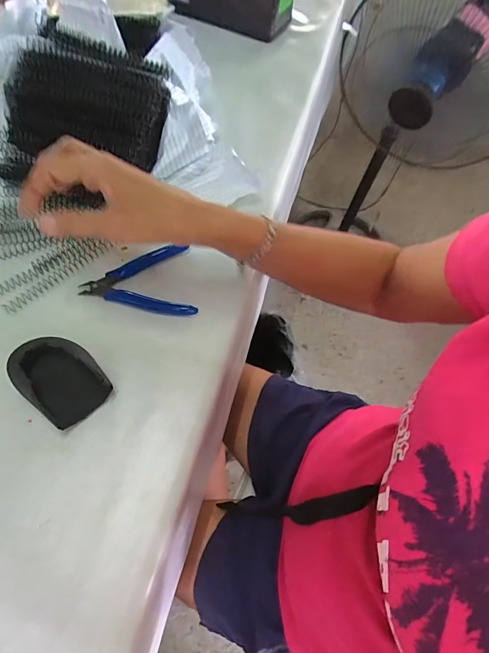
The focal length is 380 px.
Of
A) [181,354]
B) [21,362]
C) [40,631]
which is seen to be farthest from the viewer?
[181,354]

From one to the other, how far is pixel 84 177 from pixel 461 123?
0.84m

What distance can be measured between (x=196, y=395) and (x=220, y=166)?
28.8cm

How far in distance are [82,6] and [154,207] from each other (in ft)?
1.15

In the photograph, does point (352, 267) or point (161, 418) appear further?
point (352, 267)

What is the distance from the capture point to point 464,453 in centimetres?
25.9

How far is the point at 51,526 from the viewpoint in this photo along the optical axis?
275 mm

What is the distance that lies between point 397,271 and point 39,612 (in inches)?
16.52

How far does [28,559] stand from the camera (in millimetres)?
261

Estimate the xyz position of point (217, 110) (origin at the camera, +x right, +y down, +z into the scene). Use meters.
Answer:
(-0.041, -0.288, 0.547)

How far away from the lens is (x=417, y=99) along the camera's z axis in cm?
84.3

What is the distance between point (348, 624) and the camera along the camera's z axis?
341 mm

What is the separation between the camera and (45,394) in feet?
1.01

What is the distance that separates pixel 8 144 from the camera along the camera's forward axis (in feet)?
1.41

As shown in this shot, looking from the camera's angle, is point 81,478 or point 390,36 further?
point 390,36

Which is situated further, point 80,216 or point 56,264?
point 56,264

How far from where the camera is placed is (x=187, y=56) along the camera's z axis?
0.52 meters

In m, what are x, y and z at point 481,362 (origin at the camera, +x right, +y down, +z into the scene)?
(0.151, 0.026, 0.267)

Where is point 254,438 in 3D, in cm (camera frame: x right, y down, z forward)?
(1.0, 15.7, 52.3)

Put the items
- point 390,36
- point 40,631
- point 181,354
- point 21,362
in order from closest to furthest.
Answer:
point 40,631 < point 21,362 < point 181,354 < point 390,36

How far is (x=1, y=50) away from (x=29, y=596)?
0.56 m

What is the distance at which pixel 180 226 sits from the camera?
0.30 meters

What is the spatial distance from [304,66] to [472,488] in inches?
24.62
